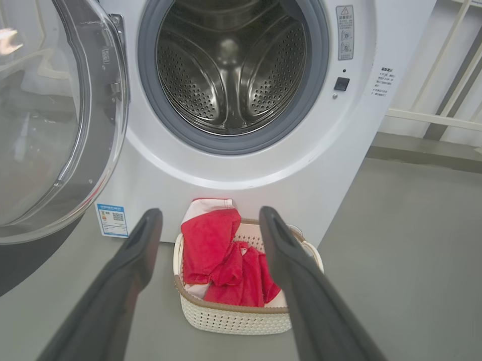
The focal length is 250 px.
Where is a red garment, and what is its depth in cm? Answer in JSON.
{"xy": [208, 231], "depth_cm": 54.5}
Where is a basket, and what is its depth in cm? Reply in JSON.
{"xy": [215, 317], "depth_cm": 42.8}
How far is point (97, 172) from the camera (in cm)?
32.0
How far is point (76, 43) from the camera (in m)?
0.306
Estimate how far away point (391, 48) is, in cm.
38.4
